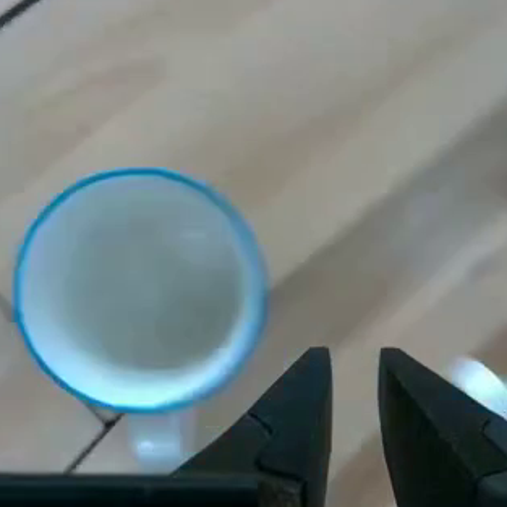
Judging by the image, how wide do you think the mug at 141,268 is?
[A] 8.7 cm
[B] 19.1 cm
A

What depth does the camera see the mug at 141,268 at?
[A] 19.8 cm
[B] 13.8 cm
A

